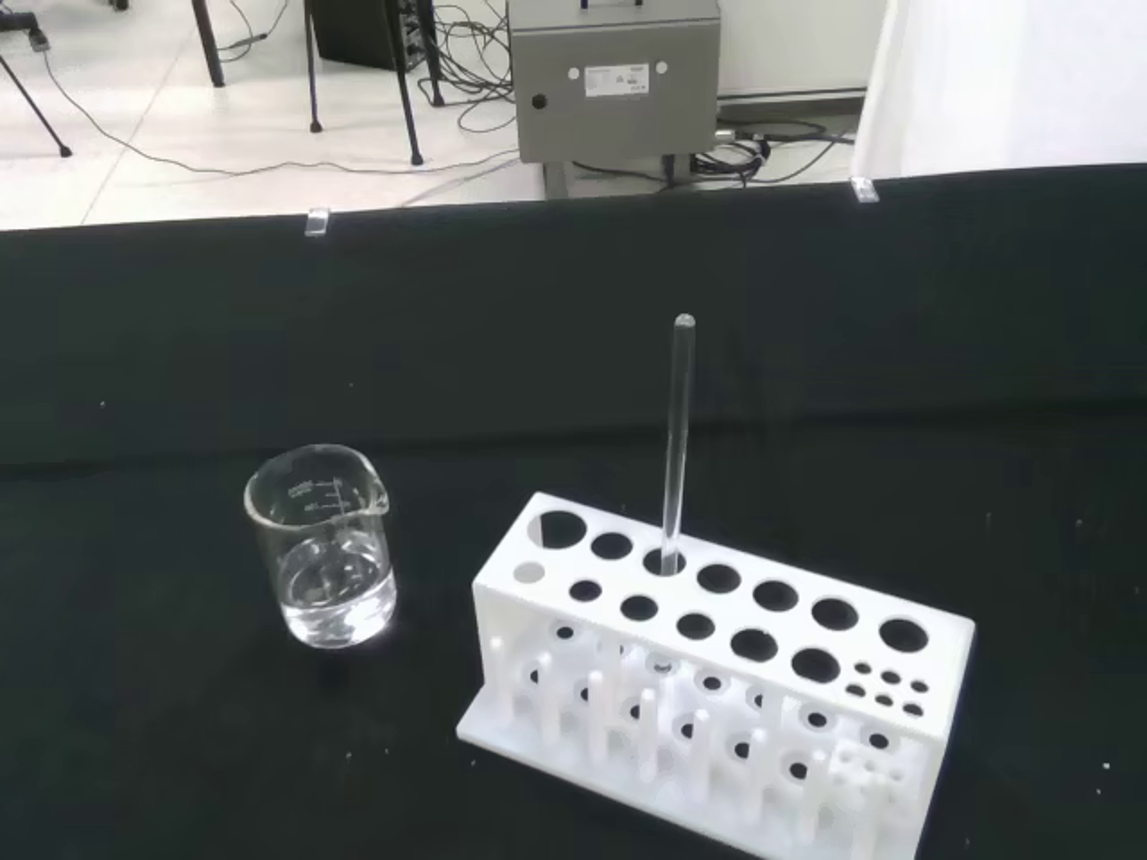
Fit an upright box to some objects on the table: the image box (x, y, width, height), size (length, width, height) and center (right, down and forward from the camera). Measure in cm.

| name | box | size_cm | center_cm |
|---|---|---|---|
| glass beaker | [244, 444, 152, 205] | [7.2, 6.7, 9.7] | [-13.7, 6.6, 61.2] |

